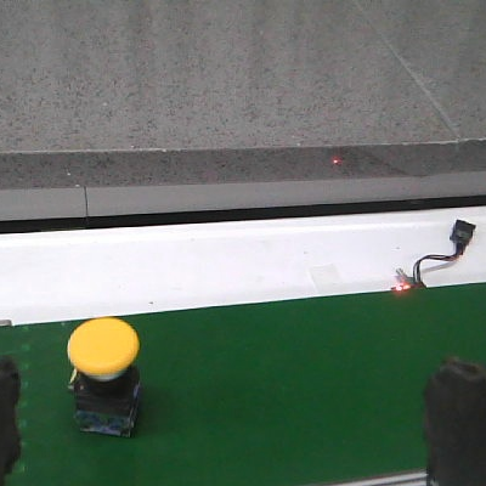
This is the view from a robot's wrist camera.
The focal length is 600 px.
Before grasping the green conveyor belt near (272, 395), does the gripper need to go left?
no
How much does the wrist need to advance for the fingertips to be even with the green conveyor belt near (272, 395), in cm?
approx. 25.1 centimetres
